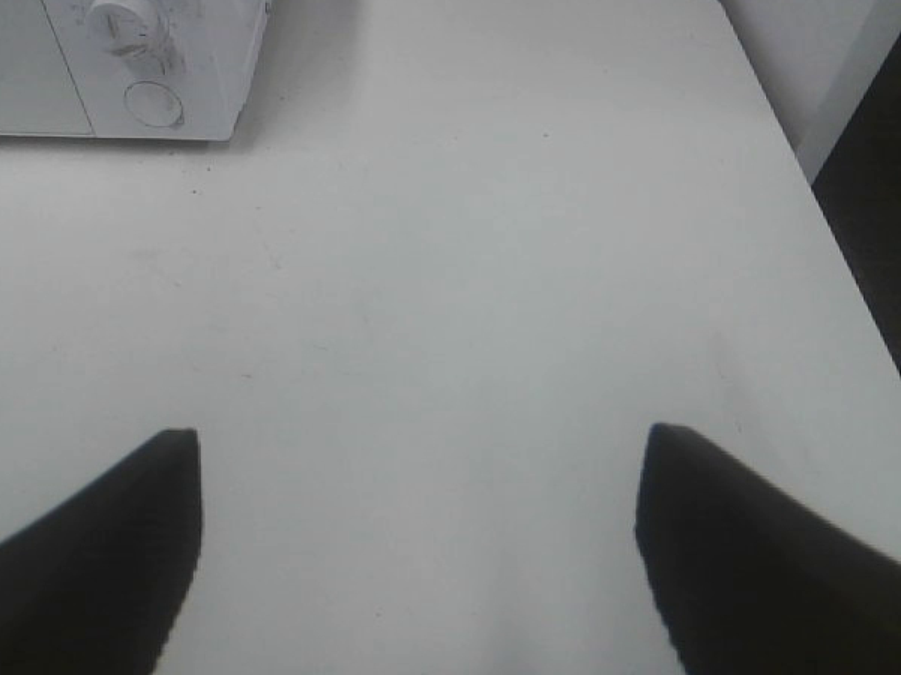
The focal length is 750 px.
move needed by the fingertips to reach the round button at (x=153, y=104), gripper frame
Reply in plain English. -> 6.5 inches left, 0.3 inches up and 15.9 inches forward in the gripper frame.
Say how far the tool tip is from the microwave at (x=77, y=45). Tell me briefly. -> 17.2 inches.
